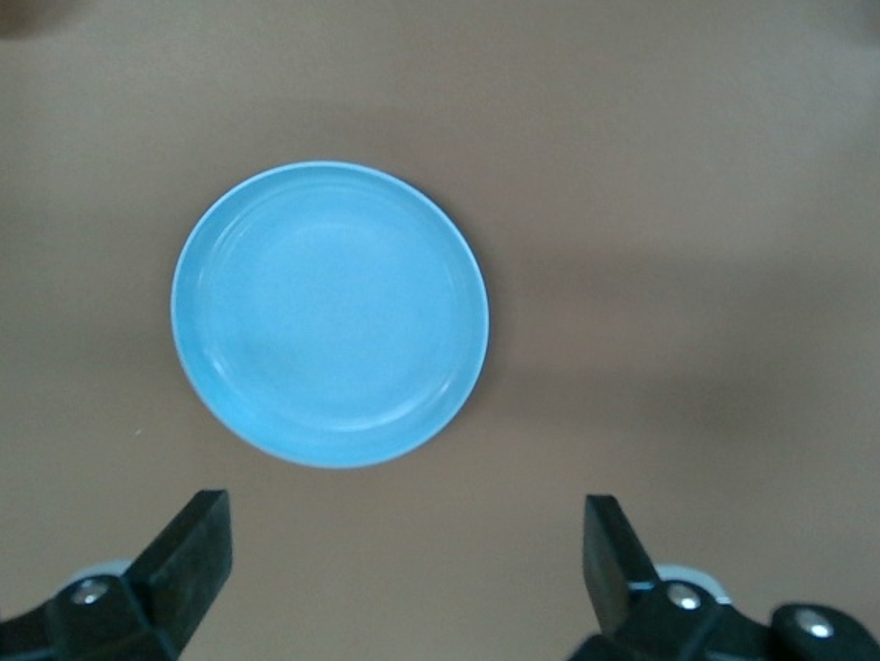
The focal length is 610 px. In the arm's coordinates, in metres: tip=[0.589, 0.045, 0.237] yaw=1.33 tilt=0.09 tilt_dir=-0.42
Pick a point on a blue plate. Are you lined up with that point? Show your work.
Blue plate: at (330, 314)
Going straight down, the gripper lands at: (438, 308)
Offset right in the picture ≈ -0.070 m
Offset up in the picture ≈ -0.005 m
Picture right, in the arm's axes = (cos(yaw), sin(yaw)) = (cos(1.33), sin(1.33)) = (0.238, 0.971)
Picture up, in the arm's axes = (-sin(yaw), cos(yaw)) = (-0.971, 0.238)
Move = offset right × picture right + offset up × picture up = -0.070 × (0.238, 0.971) + (-0.005) × (-0.971, 0.238) = (-0.012, -0.069) m
Target = tip + move = (0.589, 0.045) + (-0.012, -0.069) = (0.577, -0.024) m
Length of the move = √((-0.012)² + (-0.069)²) = 0.070 m
Lined up (within 0.02 m)? 0.070 ≥ 0.02, so no
